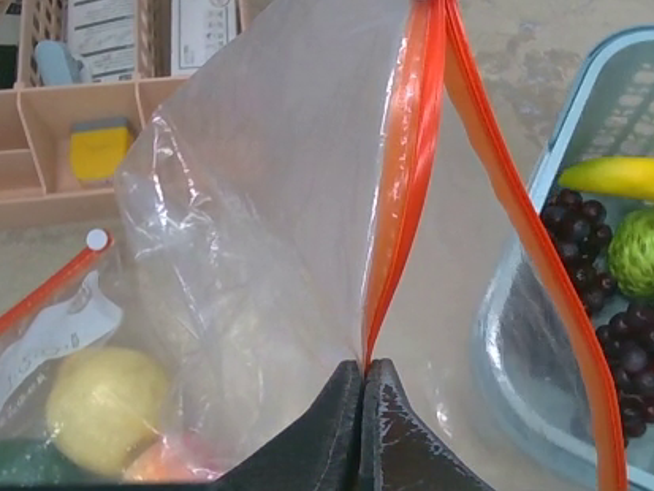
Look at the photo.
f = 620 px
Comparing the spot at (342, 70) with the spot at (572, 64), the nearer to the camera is the spot at (342, 70).
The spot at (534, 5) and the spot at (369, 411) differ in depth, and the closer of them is the spot at (369, 411).
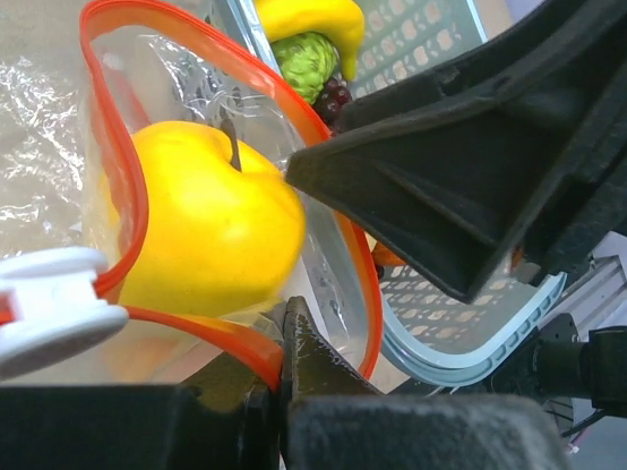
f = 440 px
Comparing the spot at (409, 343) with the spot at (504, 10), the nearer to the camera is the spot at (409, 343).
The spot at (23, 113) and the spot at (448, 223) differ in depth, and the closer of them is the spot at (448, 223).
